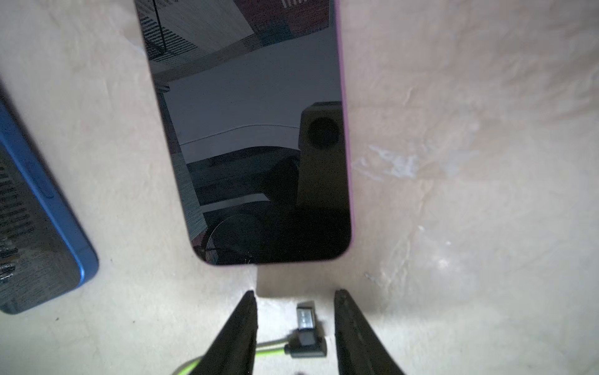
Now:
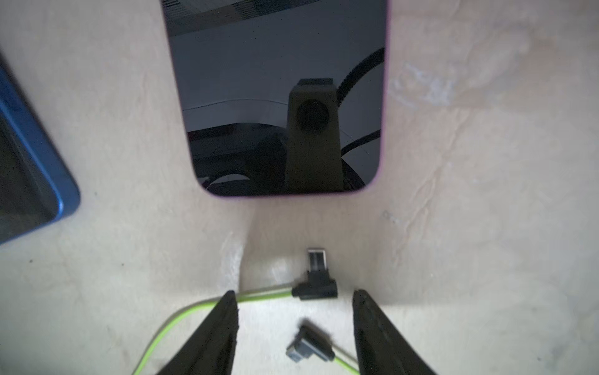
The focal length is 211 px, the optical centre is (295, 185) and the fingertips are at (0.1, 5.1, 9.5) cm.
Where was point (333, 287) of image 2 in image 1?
[322, 345]
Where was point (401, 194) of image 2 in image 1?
[378, 256]
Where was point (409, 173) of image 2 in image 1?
[384, 237]
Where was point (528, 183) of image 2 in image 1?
[498, 244]
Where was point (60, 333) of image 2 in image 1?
out of view
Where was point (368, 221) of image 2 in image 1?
[350, 281]
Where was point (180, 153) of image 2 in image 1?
[180, 225]
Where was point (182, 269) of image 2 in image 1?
[185, 326]
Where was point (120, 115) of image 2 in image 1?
[131, 196]
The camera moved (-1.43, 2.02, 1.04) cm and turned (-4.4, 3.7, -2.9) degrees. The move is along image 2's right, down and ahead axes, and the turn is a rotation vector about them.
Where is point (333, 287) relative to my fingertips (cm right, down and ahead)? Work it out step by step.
Same point in image 1: (322, 345)
Lens distortion: small, but non-square pixels can throw off triangulation
Depth ≈ 9.6 cm
Right of the camera ≈ 1.7 cm
Down from the camera ≈ 4.3 cm
From the fingertips = (right, down, depth) - fingertips = (1.7, 4.3, 9.6) - (0.1, 5.1, 9.5) = (1.6, -0.8, 0.1) cm
Between the fingers? yes
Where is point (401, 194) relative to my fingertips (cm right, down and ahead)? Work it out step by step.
Same point in image 1: (378, 256)
Lens distortion: small, but non-square pixels can throw off triangulation
Depth ≈ 8.7 cm
Right of the camera = (x - centre x) · depth / focal length = (401 - 295) · 8.7 / 211 = 4.4 cm
Down from the camera = (y - centre y) · depth / focal length = (194 - 185) · 8.7 / 211 = 0.4 cm
From the fingertips = (right, down, depth) - fingertips = (4.4, 0.4, 8.7) - (0.1, 5.1, 9.5) = (4.3, -4.7, -0.8) cm
Between the fingers? no
